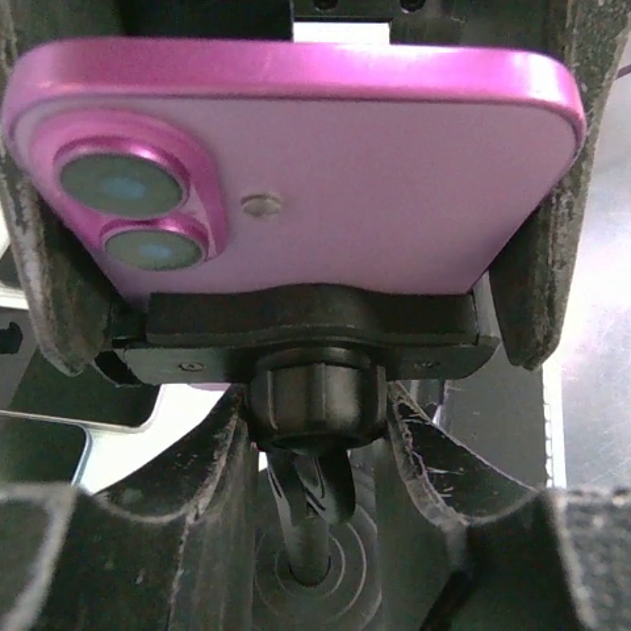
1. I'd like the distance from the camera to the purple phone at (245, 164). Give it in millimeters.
72 mm
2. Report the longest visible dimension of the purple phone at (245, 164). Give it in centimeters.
7.0 cm
